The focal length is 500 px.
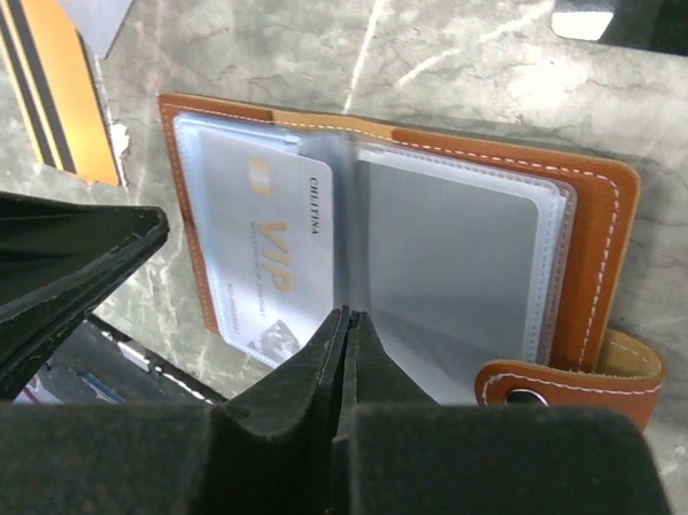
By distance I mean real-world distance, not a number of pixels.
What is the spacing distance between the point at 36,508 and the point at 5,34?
271mm

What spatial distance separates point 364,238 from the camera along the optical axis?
14.5 cm

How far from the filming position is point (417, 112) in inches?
5.01

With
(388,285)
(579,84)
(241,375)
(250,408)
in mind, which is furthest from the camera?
(241,375)

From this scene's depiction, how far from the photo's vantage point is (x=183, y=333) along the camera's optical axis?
0.26 metres

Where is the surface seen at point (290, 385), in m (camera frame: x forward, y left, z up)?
(0.087, 0.009, -0.022)

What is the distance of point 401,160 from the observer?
126 mm

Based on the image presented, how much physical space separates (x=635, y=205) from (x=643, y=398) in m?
0.04

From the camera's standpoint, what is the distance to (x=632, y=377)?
107 mm

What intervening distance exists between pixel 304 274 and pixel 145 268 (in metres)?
0.13

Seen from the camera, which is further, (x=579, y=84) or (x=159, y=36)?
(x=159, y=36)

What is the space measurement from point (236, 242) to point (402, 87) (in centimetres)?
8.1

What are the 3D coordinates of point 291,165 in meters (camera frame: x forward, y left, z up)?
(0.143, 0.015, 0.026)

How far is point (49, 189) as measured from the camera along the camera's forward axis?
27.9 cm

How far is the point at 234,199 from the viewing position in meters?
0.17

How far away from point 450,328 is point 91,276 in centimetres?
11.7

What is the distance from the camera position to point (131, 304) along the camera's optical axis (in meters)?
0.28

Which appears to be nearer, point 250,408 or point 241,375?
point 250,408

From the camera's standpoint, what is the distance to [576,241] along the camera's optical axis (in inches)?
4.26

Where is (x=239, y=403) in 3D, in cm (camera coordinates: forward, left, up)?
(8.1, 1.7, -2.3)

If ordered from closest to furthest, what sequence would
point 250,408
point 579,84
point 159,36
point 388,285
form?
point 250,408 → point 579,84 → point 388,285 → point 159,36

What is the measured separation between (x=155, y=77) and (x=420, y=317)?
129mm

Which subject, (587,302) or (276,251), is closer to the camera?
(587,302)
